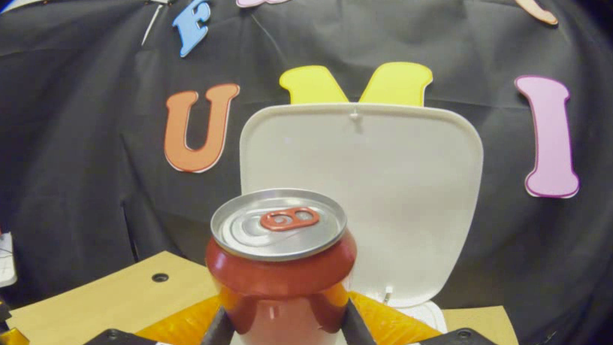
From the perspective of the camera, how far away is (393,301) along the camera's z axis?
0.592 ft

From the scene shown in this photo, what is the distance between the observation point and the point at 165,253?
0.749 m

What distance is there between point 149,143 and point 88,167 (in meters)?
0.333

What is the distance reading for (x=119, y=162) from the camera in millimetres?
803

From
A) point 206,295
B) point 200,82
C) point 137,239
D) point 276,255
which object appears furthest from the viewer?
point 137,239

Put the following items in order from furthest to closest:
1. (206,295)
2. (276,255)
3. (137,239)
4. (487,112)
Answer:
(137,239) → (206,295) → (487,112) → (276,255)

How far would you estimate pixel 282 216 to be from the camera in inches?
3.78

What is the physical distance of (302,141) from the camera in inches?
7.28

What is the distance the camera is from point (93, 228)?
2.270 ft

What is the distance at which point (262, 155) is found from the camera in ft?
0.644

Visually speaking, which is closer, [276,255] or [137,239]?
[276,255]

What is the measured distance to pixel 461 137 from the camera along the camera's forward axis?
145 millimetres

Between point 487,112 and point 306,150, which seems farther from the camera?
point 487,112

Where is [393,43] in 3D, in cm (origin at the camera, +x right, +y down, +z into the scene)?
(20.4, -33.9, 45.3)

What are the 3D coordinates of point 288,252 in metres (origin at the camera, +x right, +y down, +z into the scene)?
(-0.006, 0.031, 0.077)

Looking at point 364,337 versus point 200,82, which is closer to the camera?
point 364,337

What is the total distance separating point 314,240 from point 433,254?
5.41 inches

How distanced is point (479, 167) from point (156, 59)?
114.0cm

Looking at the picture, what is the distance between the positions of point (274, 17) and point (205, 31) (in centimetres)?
29.6

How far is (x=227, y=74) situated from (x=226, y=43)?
0.135 meters

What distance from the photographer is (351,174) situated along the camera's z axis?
179 millimetres

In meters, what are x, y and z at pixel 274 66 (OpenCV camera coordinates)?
(-0.079, -0.318, 0.571)

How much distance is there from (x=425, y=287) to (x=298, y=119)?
19.4 centimetres
